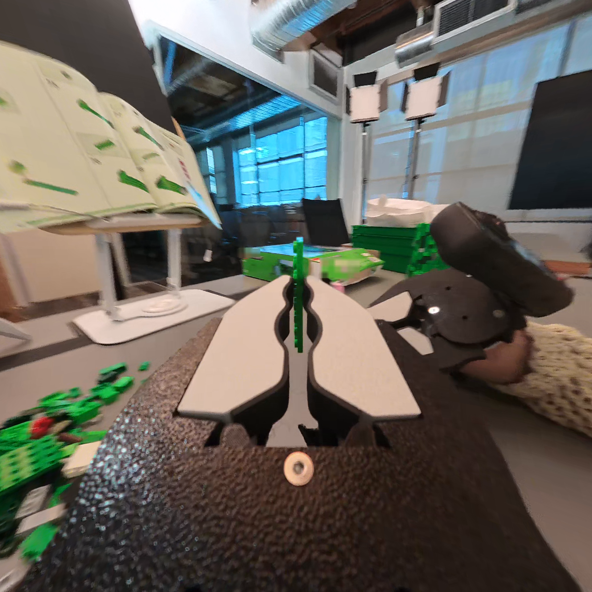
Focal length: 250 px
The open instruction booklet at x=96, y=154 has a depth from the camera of 30.5 centimetres.
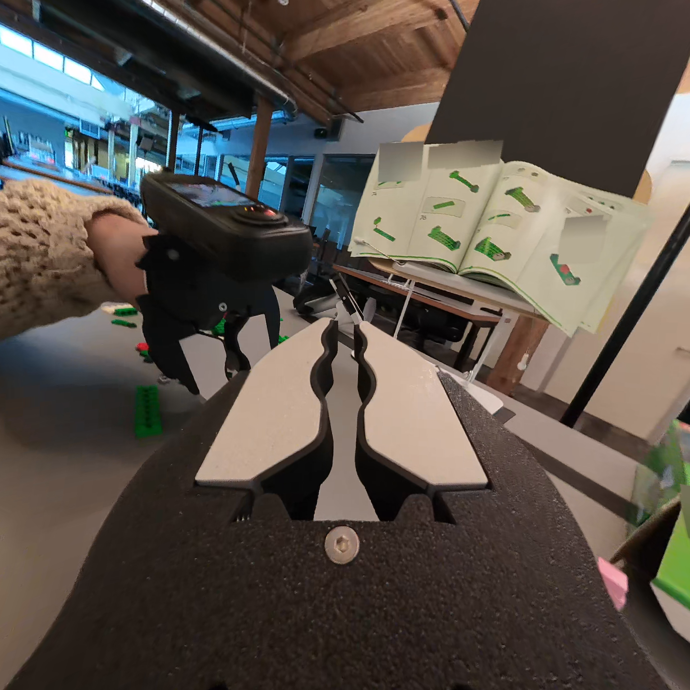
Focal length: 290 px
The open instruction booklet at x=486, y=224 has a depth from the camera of 38.3 centimetres.
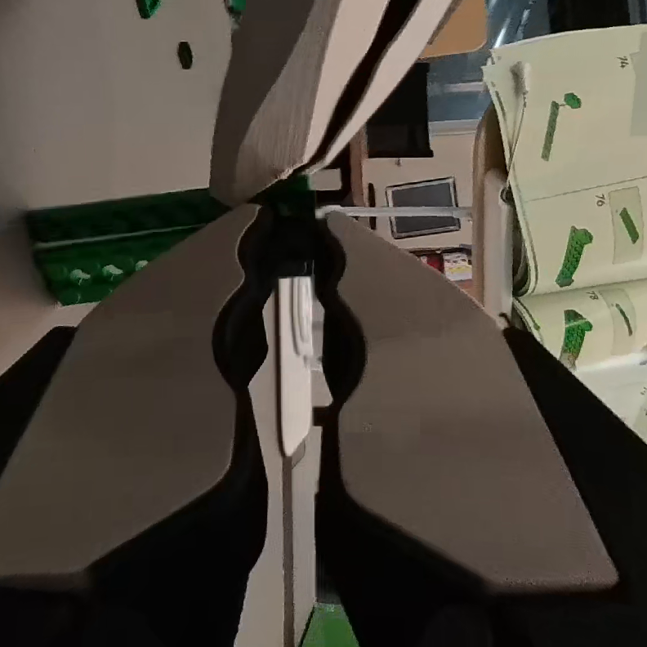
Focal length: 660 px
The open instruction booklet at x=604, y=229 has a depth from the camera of 47.4 centimetres.
